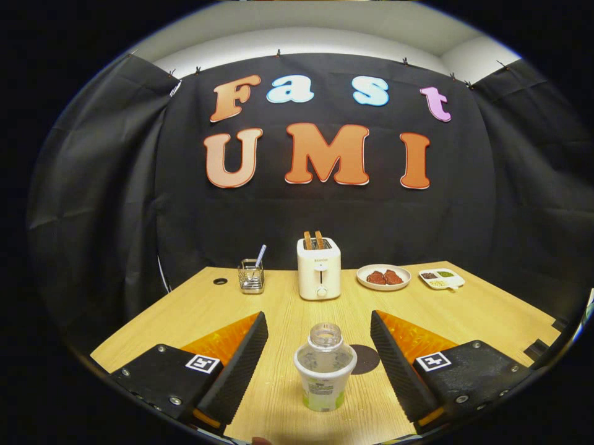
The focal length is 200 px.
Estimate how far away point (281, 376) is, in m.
0.26
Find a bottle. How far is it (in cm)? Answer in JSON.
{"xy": [327, 359], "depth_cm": 15.0}
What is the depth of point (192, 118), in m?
0.71
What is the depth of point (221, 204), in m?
0.80
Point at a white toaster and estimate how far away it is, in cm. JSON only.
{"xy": [318, 261], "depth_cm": 53.0}
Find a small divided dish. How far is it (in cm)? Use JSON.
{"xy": [442, 279], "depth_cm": 60.5}
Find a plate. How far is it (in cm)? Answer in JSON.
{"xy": [381, 267], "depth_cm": 73.5}
